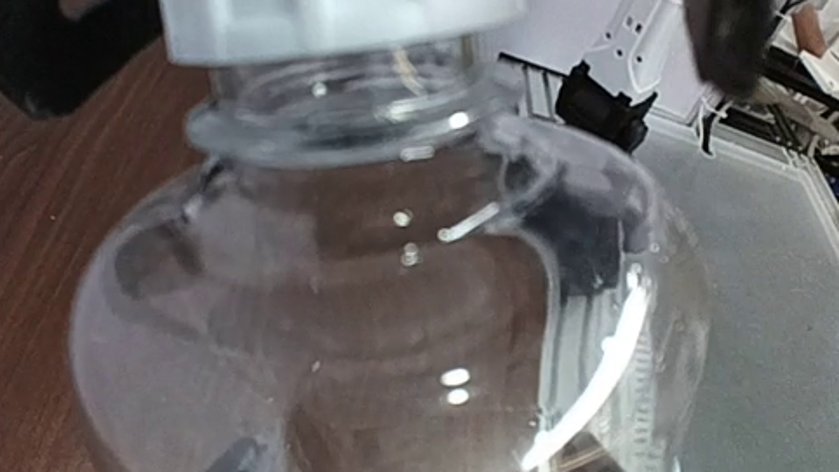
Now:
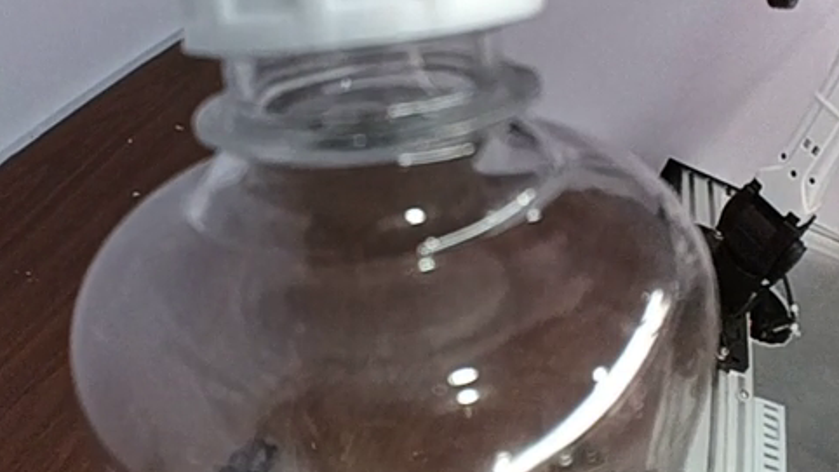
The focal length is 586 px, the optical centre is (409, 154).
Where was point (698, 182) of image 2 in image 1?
[533, 74]
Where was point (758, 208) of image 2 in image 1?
[588, 90]
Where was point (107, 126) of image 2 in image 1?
out of view
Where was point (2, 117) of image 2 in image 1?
out of view
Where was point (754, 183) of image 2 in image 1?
[582, 65]
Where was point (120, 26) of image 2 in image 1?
out of view
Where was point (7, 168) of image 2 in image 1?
out of view
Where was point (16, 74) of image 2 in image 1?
out of view
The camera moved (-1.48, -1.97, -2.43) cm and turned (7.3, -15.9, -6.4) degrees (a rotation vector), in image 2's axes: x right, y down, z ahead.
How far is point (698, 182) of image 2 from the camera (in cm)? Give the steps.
Match in image 1: (533, 74)
Lens distortion: too large to triangulate
Depth by eye: about 72.7 cm
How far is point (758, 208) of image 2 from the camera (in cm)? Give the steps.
Match in image 1: (588, 90)
Lens distortion: too large to triangulate
Depth by eye: about 46.2 cm
